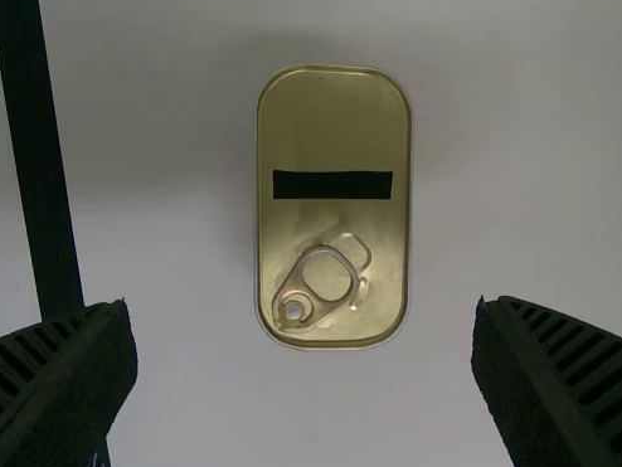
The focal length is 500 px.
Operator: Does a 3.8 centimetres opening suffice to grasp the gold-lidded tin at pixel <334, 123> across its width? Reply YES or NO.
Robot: NO
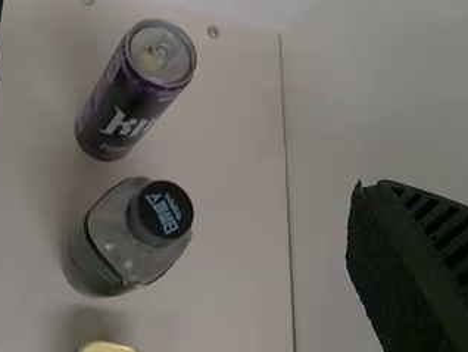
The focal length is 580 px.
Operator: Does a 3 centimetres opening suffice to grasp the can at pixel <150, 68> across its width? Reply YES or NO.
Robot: NO
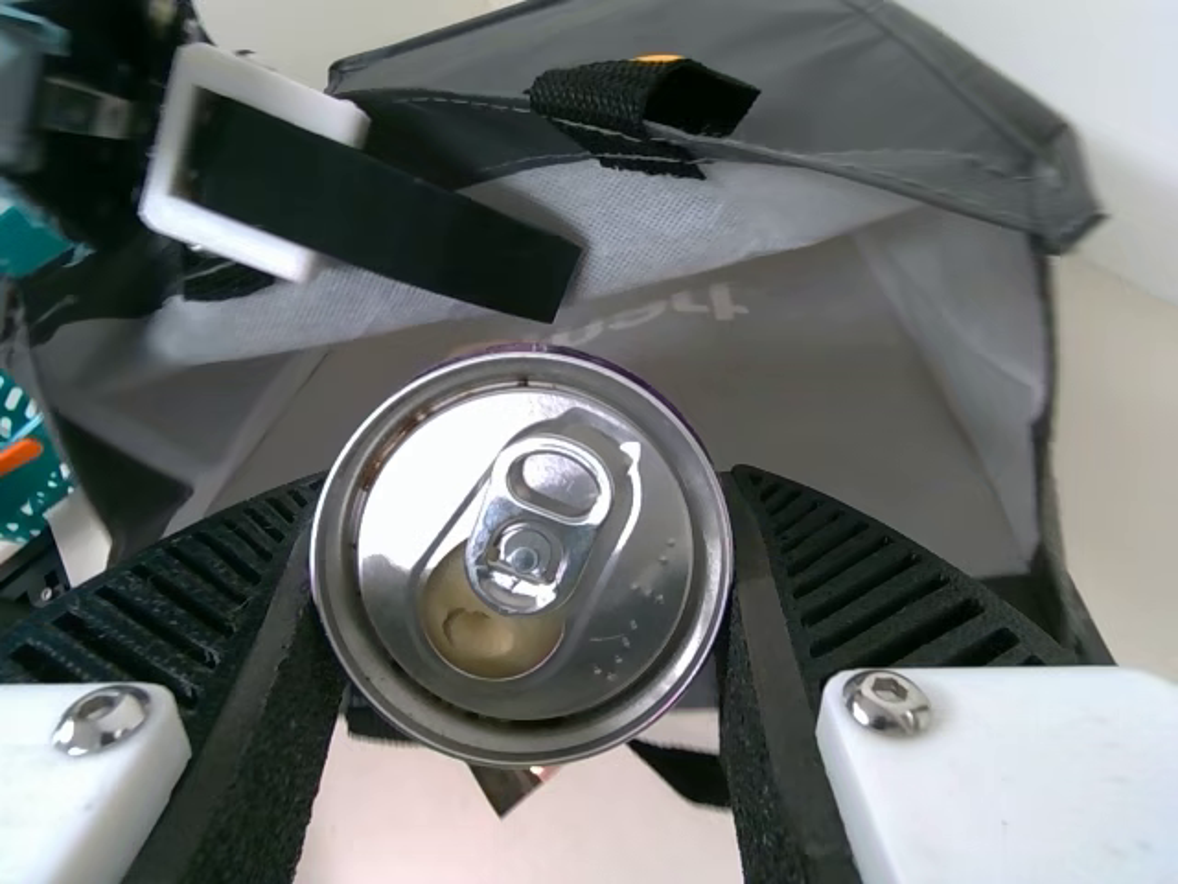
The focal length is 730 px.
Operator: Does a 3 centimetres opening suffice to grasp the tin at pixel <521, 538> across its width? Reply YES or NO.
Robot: NO
